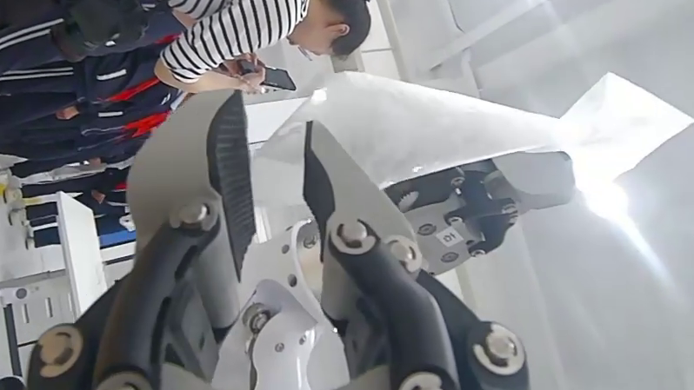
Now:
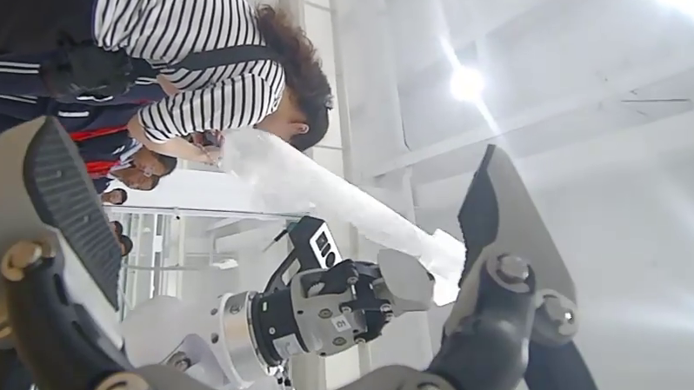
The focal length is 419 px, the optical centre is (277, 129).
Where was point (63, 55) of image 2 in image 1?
[65, 13]
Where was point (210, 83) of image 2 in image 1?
[226, 3]
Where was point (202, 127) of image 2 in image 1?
[231, 54]
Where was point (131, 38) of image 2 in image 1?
out of view
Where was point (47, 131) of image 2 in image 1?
moved
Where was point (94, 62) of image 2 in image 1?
[98, 12]
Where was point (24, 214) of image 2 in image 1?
moved
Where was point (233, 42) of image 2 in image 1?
out of view
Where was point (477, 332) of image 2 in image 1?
on the gripper
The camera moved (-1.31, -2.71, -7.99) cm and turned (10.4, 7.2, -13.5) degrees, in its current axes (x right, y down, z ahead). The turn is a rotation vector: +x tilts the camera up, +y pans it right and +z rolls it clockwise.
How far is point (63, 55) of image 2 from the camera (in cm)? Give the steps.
Same point in image 1: (65, 13)
Lens distortion: small
Without the rotation = (65, 13) rotated by (-10.4, -7.2, 13.5) degrees = (32, 33)
Disparity in x = 32 − 63 = -31 px
Pixels from centre = 32 − 277 = -245 px
Depth = (focal length × move right − pixels from centre × move ahead) / disparity = (419 × (-1.31) − (-245) × (-7.99)) / (-31) = (-548.89 − 1957.55) / (-31) = -2506.44 / (-31) = 80.9 cm
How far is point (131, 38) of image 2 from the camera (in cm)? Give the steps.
Same point in image 1: out of view, so can't triangulate
Depth by eye ≈ 79.9 cm
